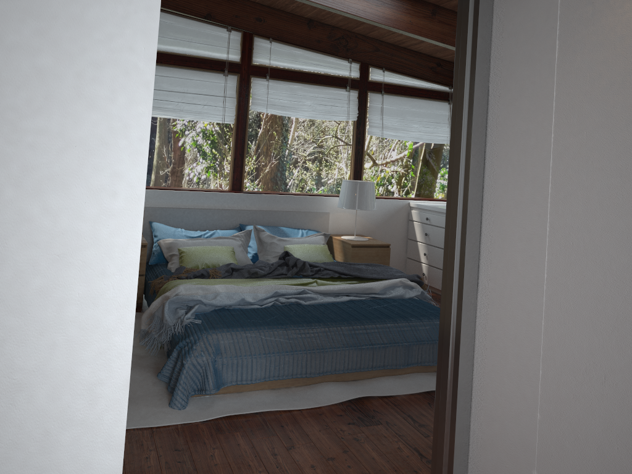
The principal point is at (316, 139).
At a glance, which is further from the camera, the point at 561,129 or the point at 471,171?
the point at 471,171

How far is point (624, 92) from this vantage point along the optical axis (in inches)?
43.8

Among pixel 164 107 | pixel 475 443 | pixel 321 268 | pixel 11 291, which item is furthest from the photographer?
pixel 164 107

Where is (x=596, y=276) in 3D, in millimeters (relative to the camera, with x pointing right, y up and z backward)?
(592, -290, -1137)

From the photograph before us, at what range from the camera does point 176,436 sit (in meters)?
2.41

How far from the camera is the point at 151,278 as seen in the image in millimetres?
4392

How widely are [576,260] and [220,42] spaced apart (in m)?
4.64

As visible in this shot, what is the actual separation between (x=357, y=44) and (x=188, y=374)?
4170 mm

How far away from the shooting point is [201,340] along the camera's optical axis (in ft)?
9.46

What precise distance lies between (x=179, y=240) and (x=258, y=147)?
52.9 inches

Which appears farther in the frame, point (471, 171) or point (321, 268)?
point (321, 268)

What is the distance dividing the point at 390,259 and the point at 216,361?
348 cm

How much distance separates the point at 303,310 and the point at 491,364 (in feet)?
7.32

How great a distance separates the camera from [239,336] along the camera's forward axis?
2.97 metres

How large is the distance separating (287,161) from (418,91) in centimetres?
183

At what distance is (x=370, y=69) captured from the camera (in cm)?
606

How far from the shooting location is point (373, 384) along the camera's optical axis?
10.2ft

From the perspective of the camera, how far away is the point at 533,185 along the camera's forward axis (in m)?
1.32

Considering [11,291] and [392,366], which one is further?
[392,366]

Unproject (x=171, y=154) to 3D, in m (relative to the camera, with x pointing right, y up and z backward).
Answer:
(-1.40, -0.15, -5.22)

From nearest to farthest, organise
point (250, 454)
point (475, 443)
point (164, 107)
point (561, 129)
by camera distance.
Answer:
1. point (561, 129)
2. point (475, 443)
3. point (250, 454)
4. point (164, 107)

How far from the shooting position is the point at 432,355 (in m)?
3.32

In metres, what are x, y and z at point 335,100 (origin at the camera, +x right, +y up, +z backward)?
(0.21, 0.43, -5.88)
